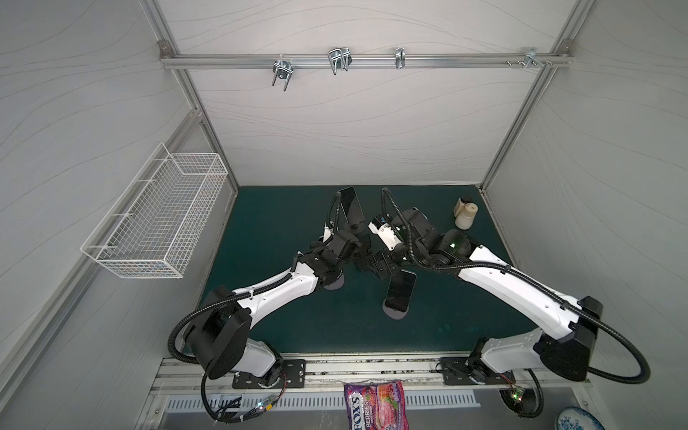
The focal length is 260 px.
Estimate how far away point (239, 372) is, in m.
0.748
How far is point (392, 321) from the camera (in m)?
0.855
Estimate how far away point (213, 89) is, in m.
0.915
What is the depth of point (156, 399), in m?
0.713
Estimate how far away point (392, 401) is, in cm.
68.8
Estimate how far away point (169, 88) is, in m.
0.826
